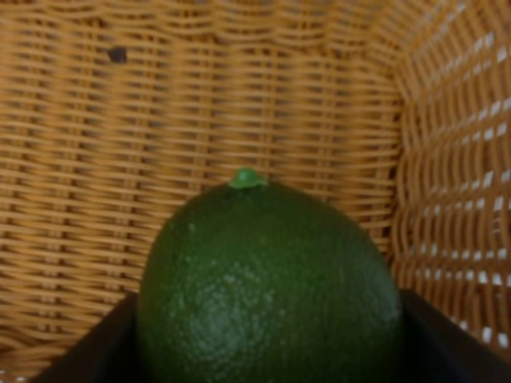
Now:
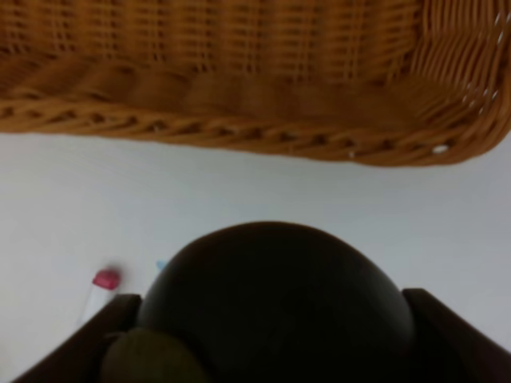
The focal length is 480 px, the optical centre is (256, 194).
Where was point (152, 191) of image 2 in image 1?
out of view
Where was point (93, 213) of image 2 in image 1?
out of view
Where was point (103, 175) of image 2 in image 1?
out of view
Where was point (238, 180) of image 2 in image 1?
out of view
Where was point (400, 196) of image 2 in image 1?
out of view
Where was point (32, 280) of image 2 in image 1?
out of view
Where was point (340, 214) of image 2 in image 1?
out of view
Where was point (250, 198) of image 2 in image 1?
out of view
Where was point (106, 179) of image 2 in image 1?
out of view
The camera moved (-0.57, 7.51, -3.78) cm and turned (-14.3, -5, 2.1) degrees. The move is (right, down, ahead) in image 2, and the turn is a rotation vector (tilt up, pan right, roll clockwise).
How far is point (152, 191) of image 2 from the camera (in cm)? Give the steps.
Match in image 1: out of view, so can't triangulate
Depth ≈ 27.2 cm
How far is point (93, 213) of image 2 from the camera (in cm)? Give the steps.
Match in image 1: out of view, so can't triangulate
Depth ≈ 27.5 cm
